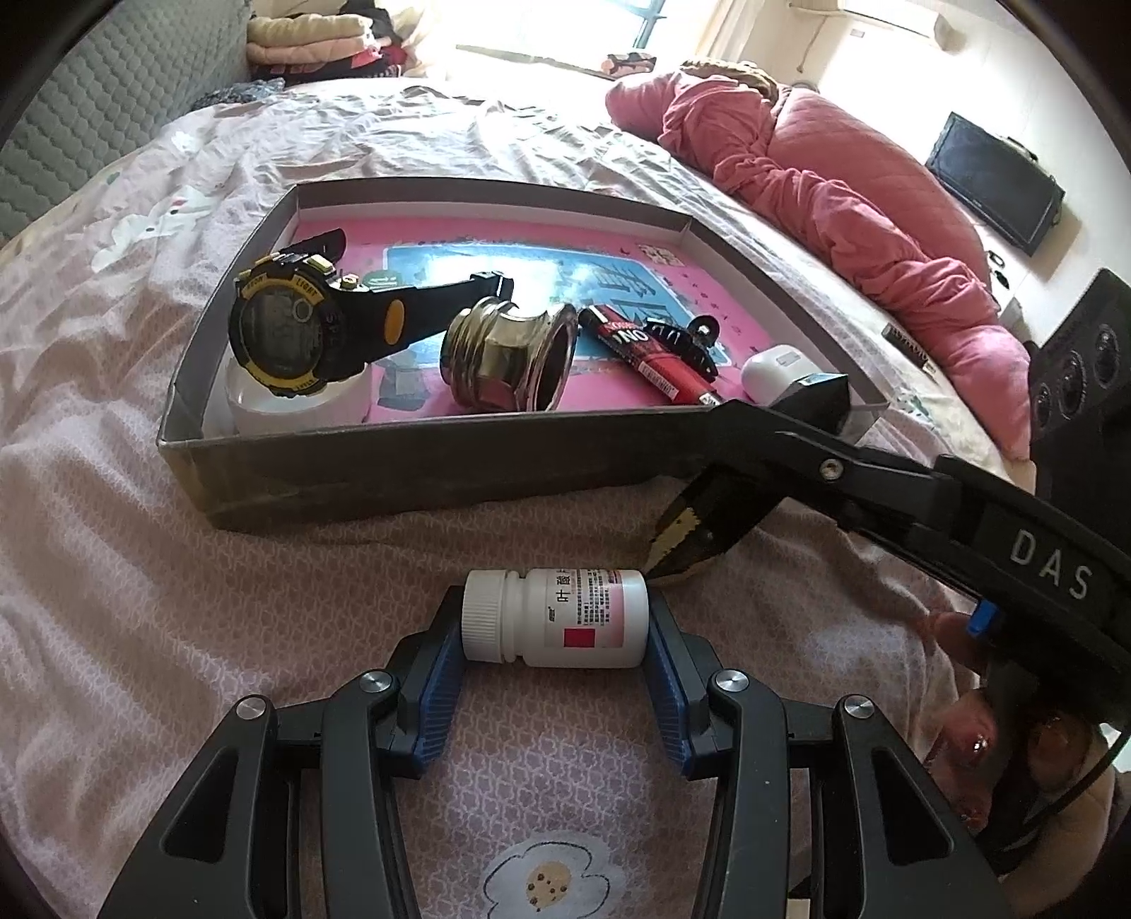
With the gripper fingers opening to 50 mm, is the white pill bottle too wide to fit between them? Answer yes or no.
No.

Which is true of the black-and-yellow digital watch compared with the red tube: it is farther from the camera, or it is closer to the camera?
Closer.

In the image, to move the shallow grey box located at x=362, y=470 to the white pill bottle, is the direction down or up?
Down.

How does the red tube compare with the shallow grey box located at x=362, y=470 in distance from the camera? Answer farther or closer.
Farther.

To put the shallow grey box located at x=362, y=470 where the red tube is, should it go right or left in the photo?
Right.

